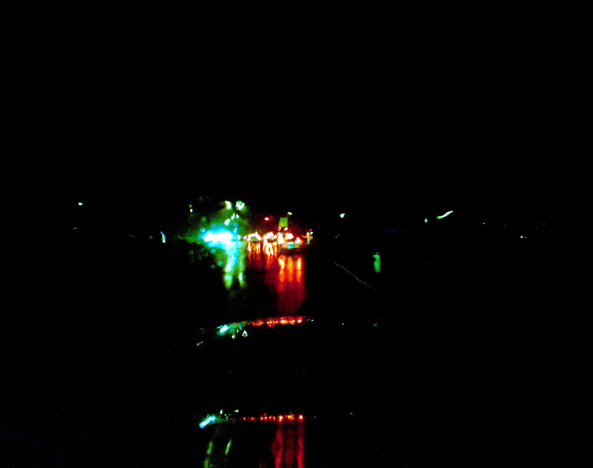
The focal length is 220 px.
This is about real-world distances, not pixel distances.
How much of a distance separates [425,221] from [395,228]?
3199 millimetres

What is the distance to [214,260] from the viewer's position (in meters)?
12.7

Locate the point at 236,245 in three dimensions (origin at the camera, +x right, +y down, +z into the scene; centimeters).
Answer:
(-1761, 345, 6121)

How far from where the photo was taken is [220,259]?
13.4 m

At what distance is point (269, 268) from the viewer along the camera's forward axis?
967 cm

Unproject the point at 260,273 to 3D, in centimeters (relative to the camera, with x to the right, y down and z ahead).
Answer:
(-156, 154, 847)

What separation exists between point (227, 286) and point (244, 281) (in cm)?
67

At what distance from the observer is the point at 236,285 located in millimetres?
6503

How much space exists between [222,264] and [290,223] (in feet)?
188

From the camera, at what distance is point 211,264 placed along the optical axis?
37.2 ft

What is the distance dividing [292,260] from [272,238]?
2552 centimetres

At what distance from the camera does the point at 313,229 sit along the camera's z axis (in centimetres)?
7009

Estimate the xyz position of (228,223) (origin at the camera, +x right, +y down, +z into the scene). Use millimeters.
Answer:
(-19529, -2546, 60196)

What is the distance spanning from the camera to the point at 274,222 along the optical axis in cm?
6765

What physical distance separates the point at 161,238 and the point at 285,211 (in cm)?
3473

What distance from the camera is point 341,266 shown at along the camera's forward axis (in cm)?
981

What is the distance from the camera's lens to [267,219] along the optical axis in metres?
66.4
